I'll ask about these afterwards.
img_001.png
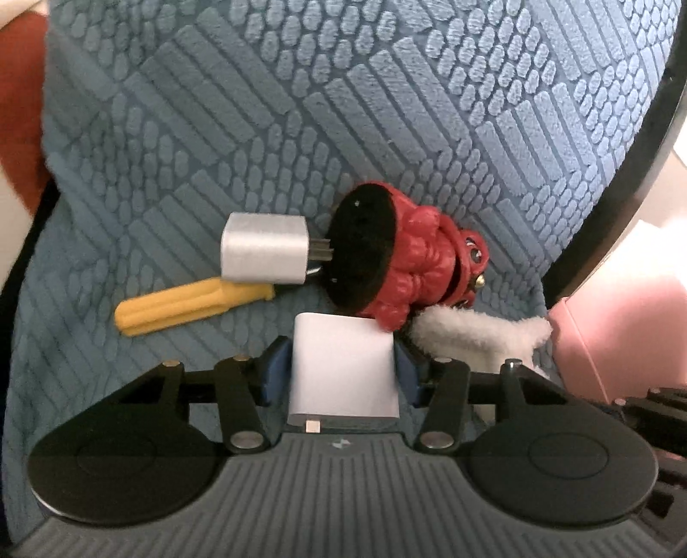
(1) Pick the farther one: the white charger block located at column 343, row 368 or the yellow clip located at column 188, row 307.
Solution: The yellow clip.
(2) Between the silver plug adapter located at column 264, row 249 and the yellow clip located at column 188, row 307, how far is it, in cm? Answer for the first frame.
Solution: 5.3 centimetres.
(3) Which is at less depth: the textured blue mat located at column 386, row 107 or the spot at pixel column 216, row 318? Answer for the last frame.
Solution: The textured blue mat located at column 386, row 107.
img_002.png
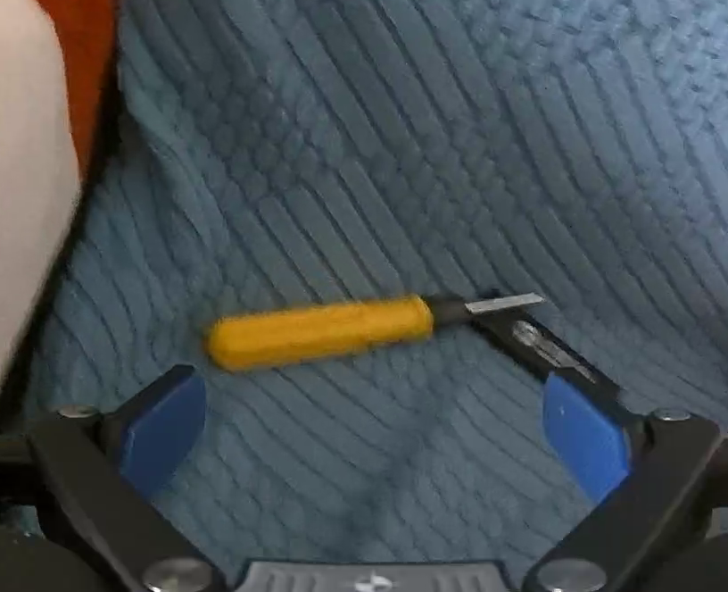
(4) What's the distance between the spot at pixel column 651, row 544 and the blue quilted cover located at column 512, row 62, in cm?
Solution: 20.4 centimetres.
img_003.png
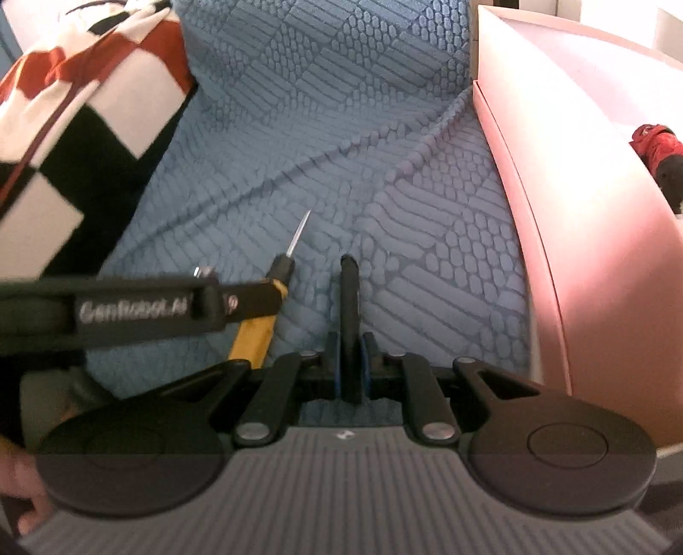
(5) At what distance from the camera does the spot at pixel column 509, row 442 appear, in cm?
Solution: 4.9 centimetres.
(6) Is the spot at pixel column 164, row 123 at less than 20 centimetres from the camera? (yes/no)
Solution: No.
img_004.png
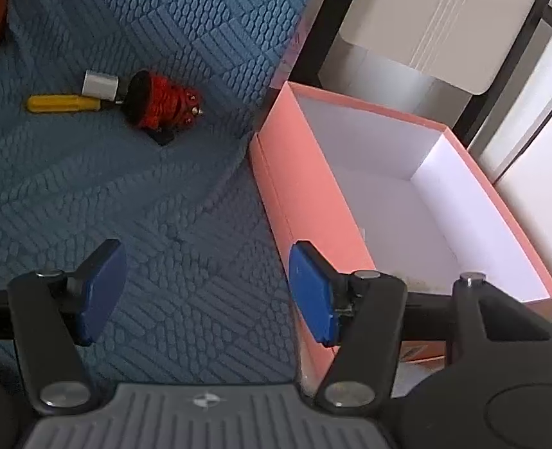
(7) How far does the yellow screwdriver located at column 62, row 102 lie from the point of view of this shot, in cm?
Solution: 55.2 centimetres.
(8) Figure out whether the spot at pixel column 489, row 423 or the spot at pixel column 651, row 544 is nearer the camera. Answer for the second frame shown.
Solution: The spot at pixel column 651, row 544.
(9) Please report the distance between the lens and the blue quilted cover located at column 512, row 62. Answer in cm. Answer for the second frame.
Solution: 23.4 centimetres.
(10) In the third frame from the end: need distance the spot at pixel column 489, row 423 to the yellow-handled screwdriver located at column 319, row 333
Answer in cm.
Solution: 8.4 centimetres.
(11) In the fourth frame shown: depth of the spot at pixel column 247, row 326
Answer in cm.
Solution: 46.8 centimetres.
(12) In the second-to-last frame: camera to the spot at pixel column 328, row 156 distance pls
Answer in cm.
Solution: 27.2 centimetres.
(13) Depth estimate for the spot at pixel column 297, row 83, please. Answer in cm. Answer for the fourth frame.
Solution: 64.5 centimetres.
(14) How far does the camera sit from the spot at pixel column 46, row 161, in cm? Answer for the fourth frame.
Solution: 49.9 centimetres.
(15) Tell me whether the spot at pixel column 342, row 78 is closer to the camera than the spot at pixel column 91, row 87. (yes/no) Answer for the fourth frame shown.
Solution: No.
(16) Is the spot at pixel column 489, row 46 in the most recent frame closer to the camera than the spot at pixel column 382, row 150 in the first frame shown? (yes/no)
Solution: No.
